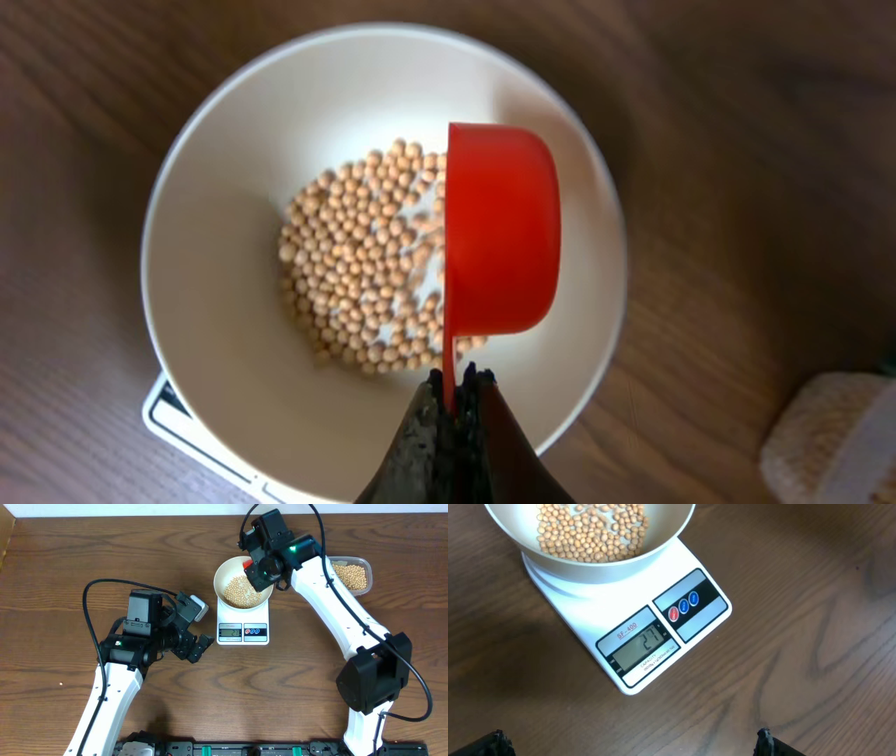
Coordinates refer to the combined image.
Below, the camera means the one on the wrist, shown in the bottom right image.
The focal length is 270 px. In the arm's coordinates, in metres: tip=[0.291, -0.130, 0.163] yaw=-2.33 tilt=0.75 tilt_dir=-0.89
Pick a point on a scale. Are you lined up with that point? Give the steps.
Scale: at (616, 606)
Going straight down, the gripper lands at: (612, 739)
Gap right in the image ~ -0.001 m
Gap up in the image ~ 0.129 m
Image right, in the arm's axes = (cos(yaw), sin(yaw)) = (cos(-2.33), sin(-2.33)) = (-0.688, -0.725)
Image up, in the arm's axes = (-sin(yaw), cos(yaw)) = (0.725, -0.688)
Move = gap right * image right + gap up * image up = -0.001 * (-0.688, -0.725) + 0.129 * (0.725, -0.688) = (0.094, -0.088) m
New position = tip + move = (0.291, -0.130) + (0.094, -0.088) = (0.385, -0.218) m
Distance to move = sqrt(0.094**2 + (-0.088)**2) = 0.129 m
Lined up (within 0.02 m)? 0.129 >= 0.02, so no
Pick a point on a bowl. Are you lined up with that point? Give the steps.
Bowl: at (591, 571)
Going straight down, the gripper lands at: (612, 739)
Gap right in the image ~ -0.023 m
Gap up in the image ~ 0.122 m
Image right, in the arm's axes = (cos(yaw), sin(yaw)) = (cos(-2.33), sin(-2.33)) = (-0.688, -0.725)
Image up, in the arm's axes = (-sin(yaw), cos(yaw)) = (0.725, -0.688)
Move = gap right * image right + gap up * image up = -0.023 * (-0.688, -0.725) + 0.122 * (0.725, -0.688) = (0.104, -0.067) m
New position = tip + move = (0.291, -0.130) + (0.104, -0.067) = (0.395, -0.197) m
Distance to move = sqrt(0.104**2 + (-0.067)**2) = 0.124 m
Lined up (within 0.02 m)? 0.124 >= 0.02, so no
